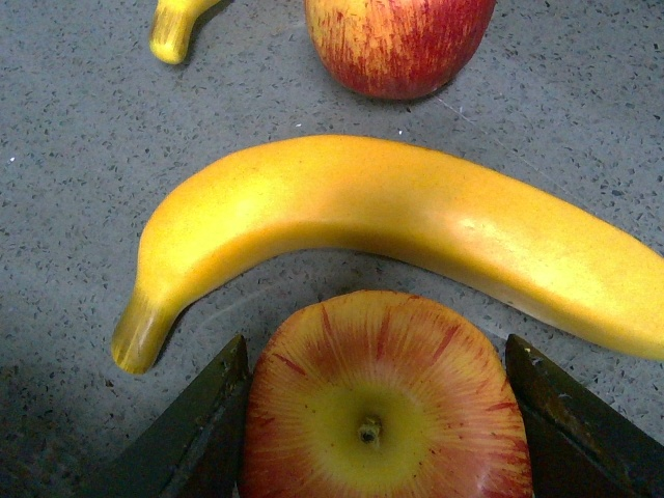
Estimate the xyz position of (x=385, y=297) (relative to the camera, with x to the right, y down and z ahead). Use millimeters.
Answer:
(11, 9, 86)

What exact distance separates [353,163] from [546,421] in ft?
0.294

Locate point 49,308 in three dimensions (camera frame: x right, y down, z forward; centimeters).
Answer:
(-11.3, 2.1, 16.4)

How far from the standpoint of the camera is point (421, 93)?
0.165 meters

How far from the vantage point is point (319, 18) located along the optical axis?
0.144 meters

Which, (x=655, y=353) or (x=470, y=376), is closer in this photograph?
(x=470, y=376)

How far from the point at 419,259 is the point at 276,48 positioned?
131 millimetres

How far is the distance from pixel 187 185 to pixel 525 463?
0.124m

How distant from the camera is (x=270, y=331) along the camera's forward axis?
155 mm

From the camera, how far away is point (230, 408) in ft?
0.244

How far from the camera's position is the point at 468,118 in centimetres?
17.8

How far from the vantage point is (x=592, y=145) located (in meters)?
0.170

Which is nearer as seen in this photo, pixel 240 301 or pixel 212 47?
pixel 240 301

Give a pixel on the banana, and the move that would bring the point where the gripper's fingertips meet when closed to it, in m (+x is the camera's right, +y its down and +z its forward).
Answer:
(394, 224), offset (0.011, -0.031, 0.029)

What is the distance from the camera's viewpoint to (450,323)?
0.272 feet

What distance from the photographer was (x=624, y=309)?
0.119m

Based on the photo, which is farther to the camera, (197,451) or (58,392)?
(58,392)

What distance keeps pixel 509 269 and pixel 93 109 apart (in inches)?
7.72
